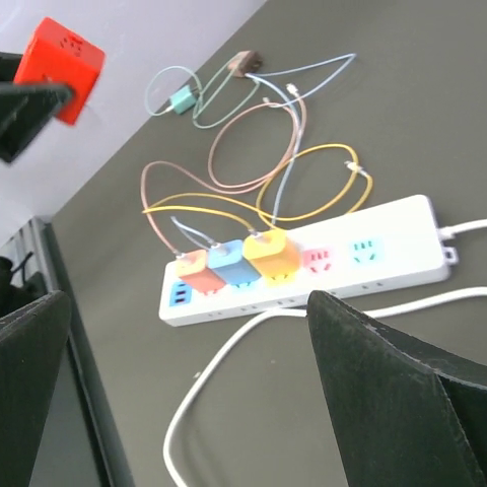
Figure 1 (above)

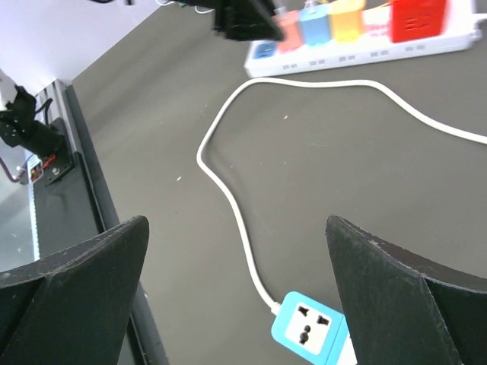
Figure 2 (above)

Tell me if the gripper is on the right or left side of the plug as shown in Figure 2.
left
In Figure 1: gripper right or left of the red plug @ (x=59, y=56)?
right
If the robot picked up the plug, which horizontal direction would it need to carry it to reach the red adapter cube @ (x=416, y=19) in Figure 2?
right
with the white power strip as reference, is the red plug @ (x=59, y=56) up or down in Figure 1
up
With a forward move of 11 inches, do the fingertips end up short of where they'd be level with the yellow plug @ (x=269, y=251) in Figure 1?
No
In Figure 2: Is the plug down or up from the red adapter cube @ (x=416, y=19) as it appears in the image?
down
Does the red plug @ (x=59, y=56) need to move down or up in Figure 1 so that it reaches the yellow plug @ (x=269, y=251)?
down
